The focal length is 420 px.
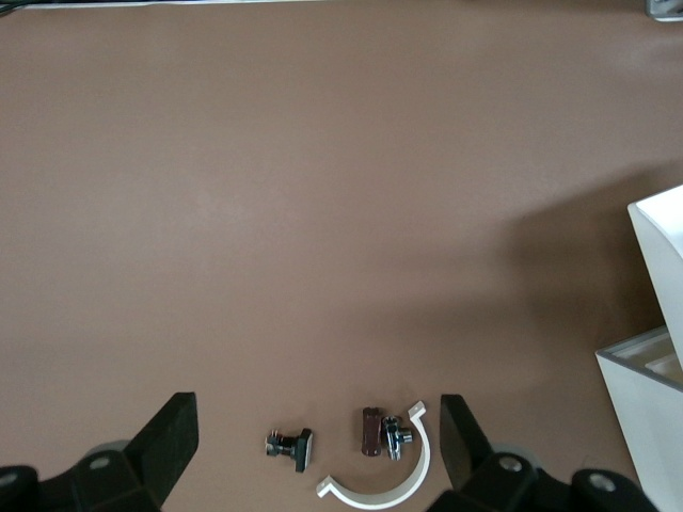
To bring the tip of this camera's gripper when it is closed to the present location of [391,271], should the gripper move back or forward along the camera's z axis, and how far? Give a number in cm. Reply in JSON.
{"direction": "forward", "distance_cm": 43.2}

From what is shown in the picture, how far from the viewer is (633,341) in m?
0.604

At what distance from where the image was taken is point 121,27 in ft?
1.856

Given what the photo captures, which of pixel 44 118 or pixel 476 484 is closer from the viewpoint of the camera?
pixel 476 484

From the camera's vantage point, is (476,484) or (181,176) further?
(181,176)

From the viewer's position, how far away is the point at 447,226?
0.595m

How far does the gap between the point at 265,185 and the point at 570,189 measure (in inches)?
17.34

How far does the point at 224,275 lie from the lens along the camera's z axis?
59.0 centimetres

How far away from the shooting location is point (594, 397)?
61.5 cm

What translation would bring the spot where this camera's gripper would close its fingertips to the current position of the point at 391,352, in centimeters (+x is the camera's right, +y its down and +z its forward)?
(7.8, 7.2, 43.9)

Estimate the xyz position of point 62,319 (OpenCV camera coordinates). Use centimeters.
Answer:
(-40.4, 8.4, 58.7)

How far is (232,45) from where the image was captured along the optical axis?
1.874 ft

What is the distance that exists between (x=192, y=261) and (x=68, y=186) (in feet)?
0.663

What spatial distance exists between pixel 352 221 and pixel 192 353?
0.982ft

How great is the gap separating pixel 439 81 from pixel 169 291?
0.486 meters

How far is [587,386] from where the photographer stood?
24.19 inches

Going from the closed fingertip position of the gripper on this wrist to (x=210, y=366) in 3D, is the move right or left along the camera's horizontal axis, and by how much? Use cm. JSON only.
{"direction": "left", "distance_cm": 18.4}

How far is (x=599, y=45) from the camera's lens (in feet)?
1.919

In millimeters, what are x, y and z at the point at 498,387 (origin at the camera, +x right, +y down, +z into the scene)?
(228, 189, 611)

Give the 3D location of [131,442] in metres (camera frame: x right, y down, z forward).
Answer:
(-0.061, 0.052, 0.117)

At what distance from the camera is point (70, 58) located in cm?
56.6

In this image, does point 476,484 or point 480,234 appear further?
point 480,234

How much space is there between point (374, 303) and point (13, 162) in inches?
21.37

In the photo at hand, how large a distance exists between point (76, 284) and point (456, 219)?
55.1 centimetres

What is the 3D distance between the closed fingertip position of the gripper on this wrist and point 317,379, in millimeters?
453
